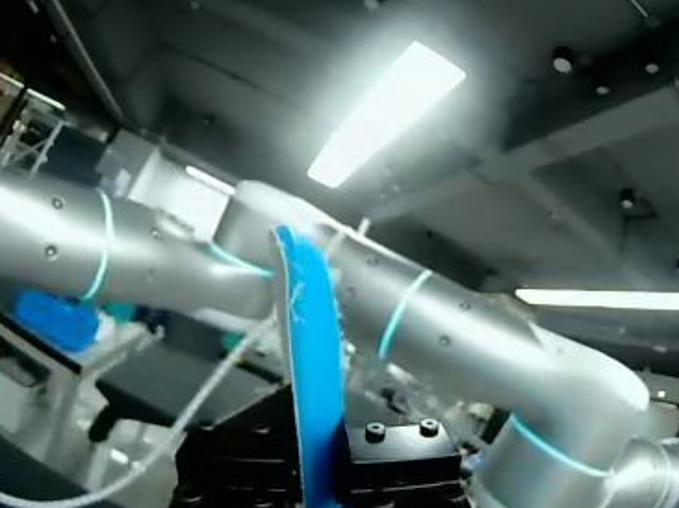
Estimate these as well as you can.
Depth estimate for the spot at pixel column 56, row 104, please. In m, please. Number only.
3.670
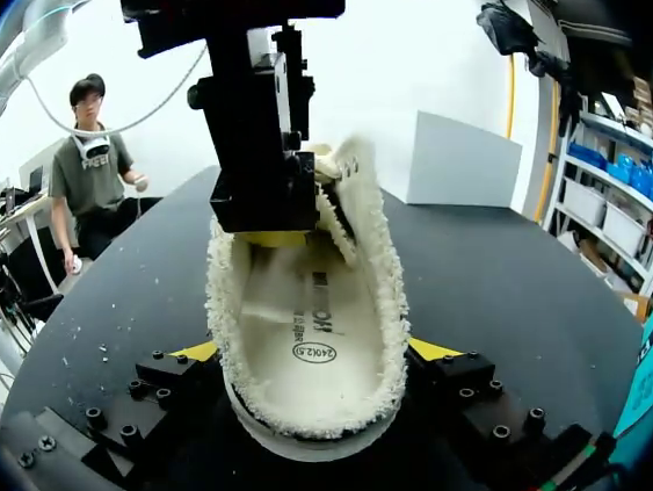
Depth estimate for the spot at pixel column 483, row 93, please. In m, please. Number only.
1.211
